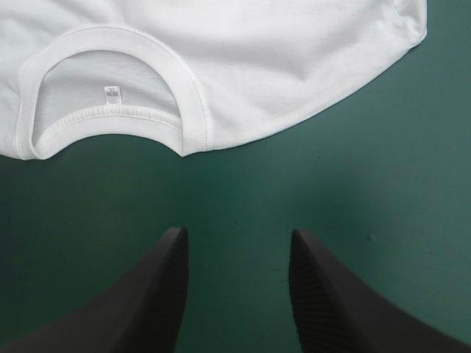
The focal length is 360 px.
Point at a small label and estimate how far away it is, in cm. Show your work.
Pixel: (113, 91)
Edge pixels: (111, 86), (114, 105)
Span in the image = √((114 − 111)² + (105 − 86)²) = 19 px
Physical span ≈ 1.7 cm
Distance = focal length × physical span ÷ span in the image = 360 × 1.7 ÷ 19 = 32.2 cm
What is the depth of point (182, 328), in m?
0.299
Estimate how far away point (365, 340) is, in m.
0.063
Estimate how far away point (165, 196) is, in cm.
31.2
